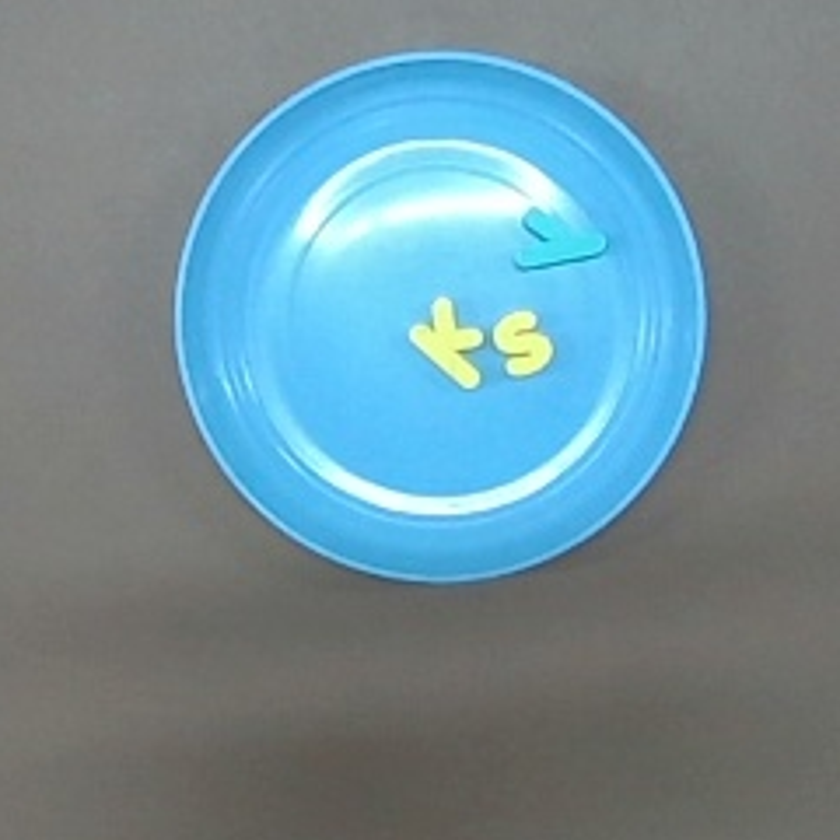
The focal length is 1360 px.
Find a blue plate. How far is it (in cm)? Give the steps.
Location: (442, 278)
Endpoints: (176, 316), (705, 316)
Apparent span = 705 − 176 = 529 px
Physical span ≈ 19.8 cm
Depth = focal length × physical span / apparent span = 1360 × 19.8 / 529 = 50.9 cm
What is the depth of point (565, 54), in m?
0.518
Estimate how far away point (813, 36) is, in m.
0.512
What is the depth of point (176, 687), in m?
0.551
